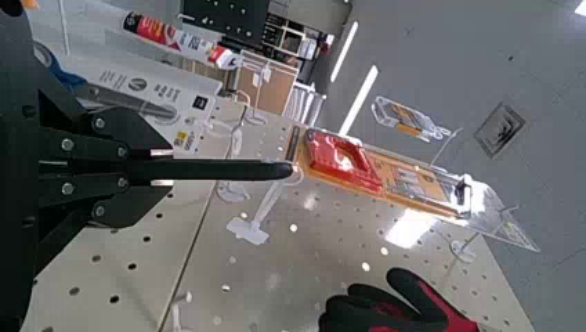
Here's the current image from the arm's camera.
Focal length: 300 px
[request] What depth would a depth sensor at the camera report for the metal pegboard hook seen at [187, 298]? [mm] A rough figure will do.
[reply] 247 millimetres
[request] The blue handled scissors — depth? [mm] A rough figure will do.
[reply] 269 millimetres
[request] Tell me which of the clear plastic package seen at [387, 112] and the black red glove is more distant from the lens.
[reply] The clear plastic package
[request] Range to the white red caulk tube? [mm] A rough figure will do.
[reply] 395 millimetres
